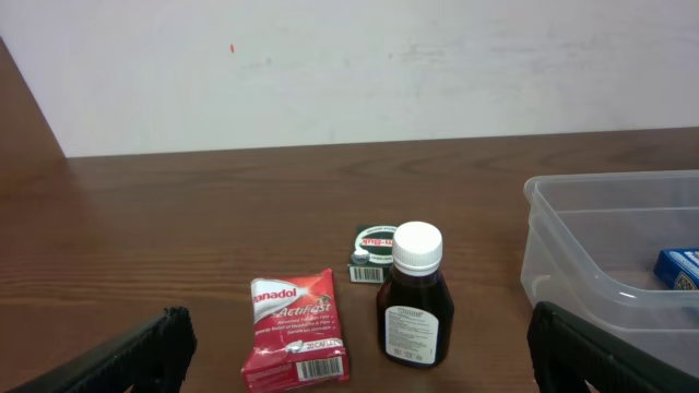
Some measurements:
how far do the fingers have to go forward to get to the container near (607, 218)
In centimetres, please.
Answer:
Around 19.1 centimetres forward.
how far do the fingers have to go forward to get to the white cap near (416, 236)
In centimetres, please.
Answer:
Around 11.1 centimetres forward.
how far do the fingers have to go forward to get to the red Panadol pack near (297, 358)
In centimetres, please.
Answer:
Around 9.4 centimetres forward.
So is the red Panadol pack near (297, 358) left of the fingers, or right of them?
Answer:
The red Panadol pack near (297, 358)? left.
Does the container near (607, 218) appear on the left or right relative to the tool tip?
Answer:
Going by the photo, right.
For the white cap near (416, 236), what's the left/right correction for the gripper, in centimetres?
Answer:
Approximately 3.9 centimetres right.
